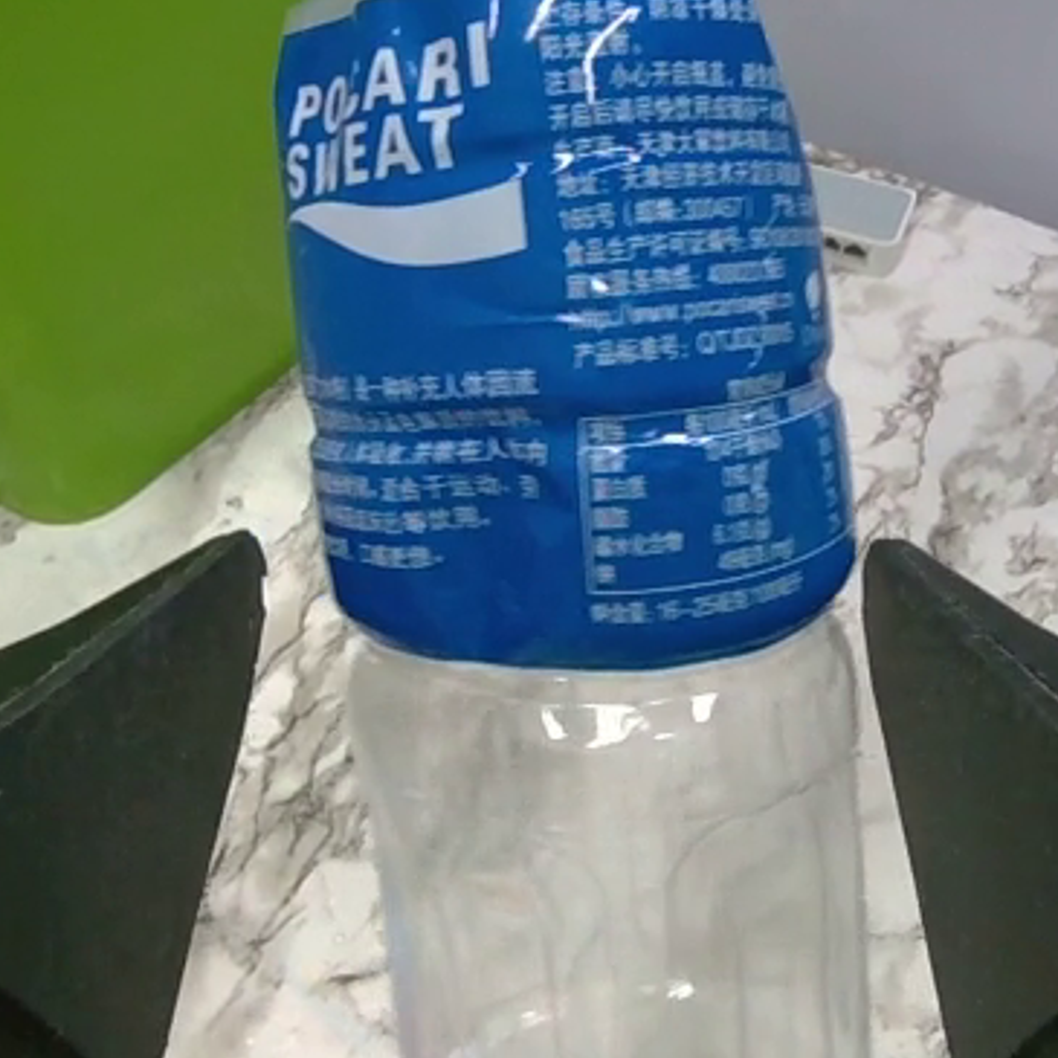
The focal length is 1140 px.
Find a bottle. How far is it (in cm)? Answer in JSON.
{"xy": [555, 250], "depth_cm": 10.7}
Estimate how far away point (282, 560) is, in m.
0.463
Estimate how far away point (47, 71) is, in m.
0.363
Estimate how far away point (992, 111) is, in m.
0.716
